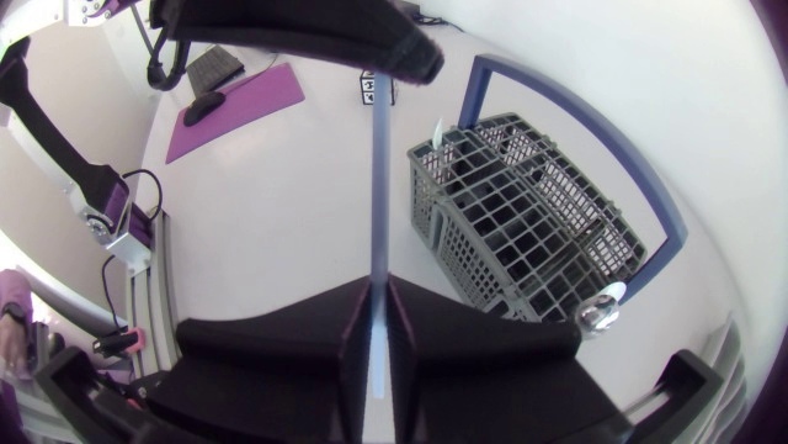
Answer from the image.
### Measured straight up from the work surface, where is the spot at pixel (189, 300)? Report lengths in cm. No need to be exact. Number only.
0

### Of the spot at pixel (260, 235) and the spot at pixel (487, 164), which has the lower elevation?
spot at pixel (260, 235)

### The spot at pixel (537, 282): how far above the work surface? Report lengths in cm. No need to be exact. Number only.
12

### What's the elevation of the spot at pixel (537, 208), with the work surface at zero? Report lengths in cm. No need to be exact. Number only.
12

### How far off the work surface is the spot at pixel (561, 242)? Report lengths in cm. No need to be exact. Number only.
12

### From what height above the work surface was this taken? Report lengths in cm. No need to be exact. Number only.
30

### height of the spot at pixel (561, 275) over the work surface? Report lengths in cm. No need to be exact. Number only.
12

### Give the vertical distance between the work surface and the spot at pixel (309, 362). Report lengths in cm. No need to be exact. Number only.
26

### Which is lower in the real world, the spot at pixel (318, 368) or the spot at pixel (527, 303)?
spot at pixel (527, 303)

